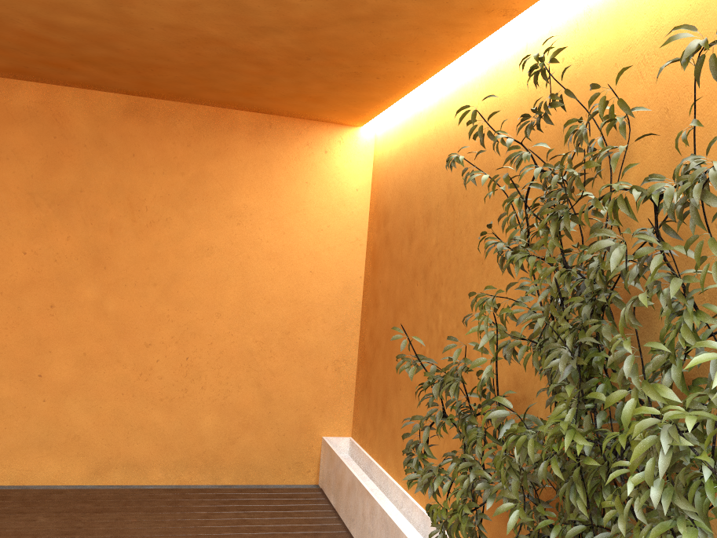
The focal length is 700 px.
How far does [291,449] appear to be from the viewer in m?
5.72

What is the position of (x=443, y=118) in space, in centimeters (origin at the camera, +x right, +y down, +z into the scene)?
(53, -94, 435)

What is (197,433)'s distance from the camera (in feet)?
18.1

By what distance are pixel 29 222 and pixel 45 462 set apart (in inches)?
70.9

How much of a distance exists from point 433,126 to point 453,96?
1.07 feet

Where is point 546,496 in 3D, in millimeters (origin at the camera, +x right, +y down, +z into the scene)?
(775, 937, 2851)

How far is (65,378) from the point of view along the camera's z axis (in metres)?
5.27

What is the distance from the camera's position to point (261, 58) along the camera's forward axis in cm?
415

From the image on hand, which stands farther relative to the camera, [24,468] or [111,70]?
[24,468]

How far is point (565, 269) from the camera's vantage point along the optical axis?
2295 millimetres

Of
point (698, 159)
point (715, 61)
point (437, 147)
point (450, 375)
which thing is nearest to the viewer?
point (715, 61)

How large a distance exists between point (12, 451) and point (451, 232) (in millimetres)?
3658

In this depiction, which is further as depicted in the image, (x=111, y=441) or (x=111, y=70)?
(x=111, y=441)

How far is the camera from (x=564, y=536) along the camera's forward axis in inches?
95.1

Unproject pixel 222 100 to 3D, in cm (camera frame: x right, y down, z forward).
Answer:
(-103, -128, 528)

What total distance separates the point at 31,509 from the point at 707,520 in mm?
4406

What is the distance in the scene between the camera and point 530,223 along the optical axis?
3.17 metres

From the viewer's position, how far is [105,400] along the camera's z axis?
5344 mm

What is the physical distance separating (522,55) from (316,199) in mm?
2666

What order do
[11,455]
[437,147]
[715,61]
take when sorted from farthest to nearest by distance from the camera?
1. [11,455]
2. [437,147]
3. [715,61]

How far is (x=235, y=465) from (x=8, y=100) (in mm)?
3261

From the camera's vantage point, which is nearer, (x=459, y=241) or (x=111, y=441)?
(x=459, y=241)

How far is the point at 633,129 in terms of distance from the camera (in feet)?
8.20
